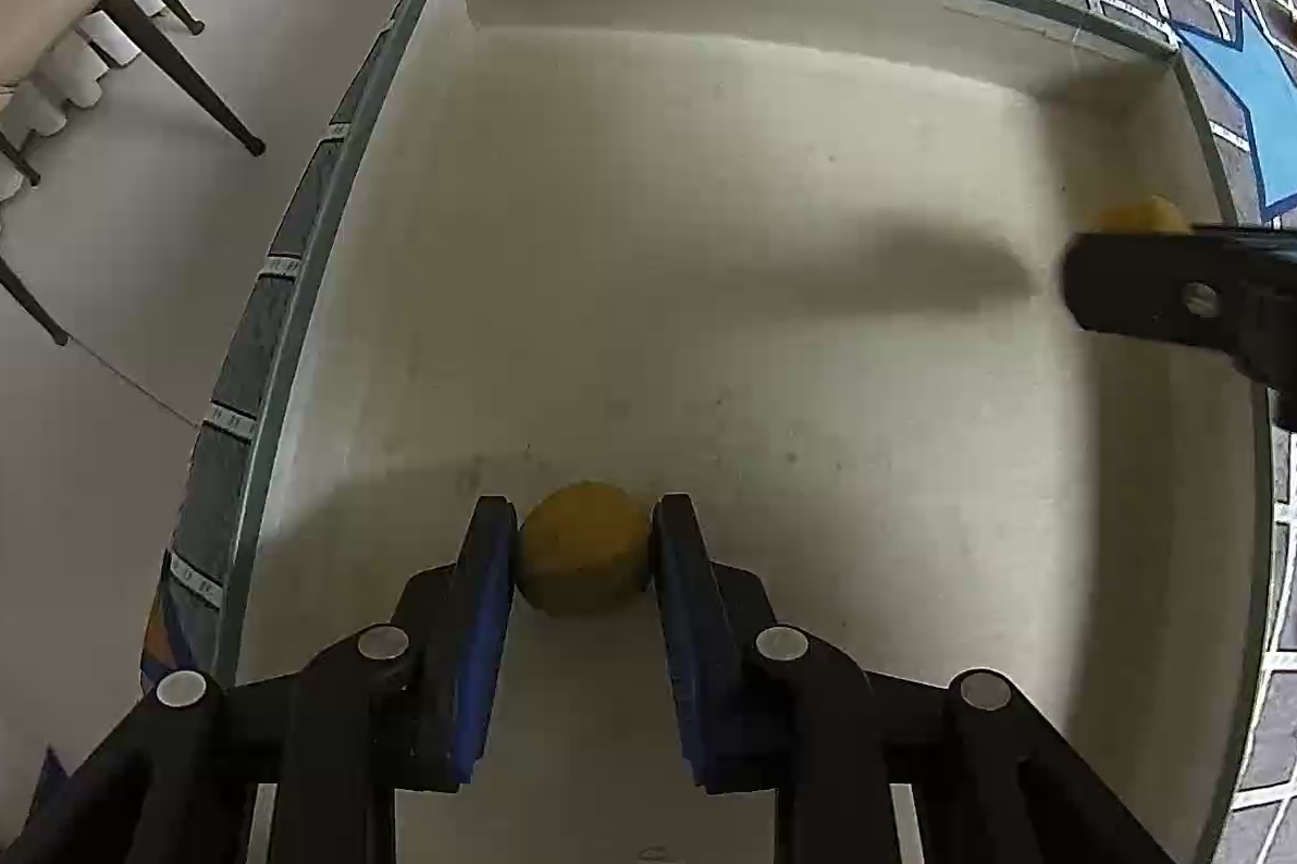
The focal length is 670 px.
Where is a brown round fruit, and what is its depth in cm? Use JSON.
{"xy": [584, 550], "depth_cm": 10.8}
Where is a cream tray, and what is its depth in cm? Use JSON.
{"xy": [688, 254], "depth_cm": 14.9}
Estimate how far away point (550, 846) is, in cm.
11.1
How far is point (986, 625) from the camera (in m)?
0.115
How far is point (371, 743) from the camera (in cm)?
6.0
